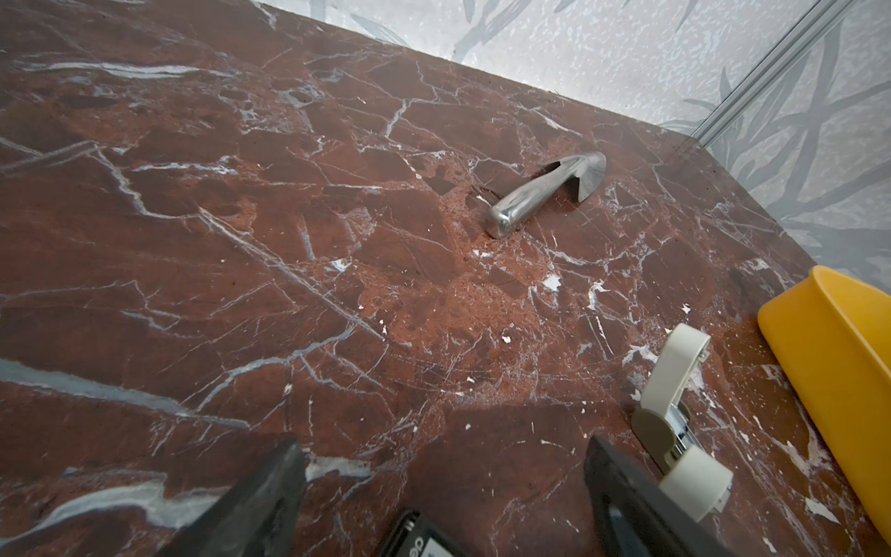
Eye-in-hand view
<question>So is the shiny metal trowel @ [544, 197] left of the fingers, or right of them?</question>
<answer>Going by the photo, right.</answer>
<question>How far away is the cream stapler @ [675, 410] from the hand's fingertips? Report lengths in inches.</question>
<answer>I estimate 7.3 in.</answer>
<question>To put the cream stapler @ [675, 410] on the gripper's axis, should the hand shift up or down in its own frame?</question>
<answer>It's down.</answer>
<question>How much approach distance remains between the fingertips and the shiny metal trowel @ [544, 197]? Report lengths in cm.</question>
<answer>Something like 22.8 cm.</answer>
